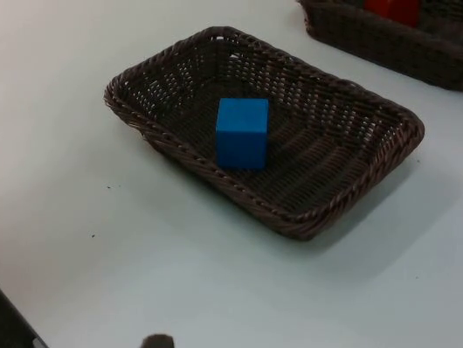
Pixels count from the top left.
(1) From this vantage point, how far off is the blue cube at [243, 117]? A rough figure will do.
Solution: 522 millimeters
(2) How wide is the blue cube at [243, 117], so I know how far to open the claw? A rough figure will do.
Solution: 48 millimeters
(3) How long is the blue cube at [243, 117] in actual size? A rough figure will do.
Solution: 69 millimeters
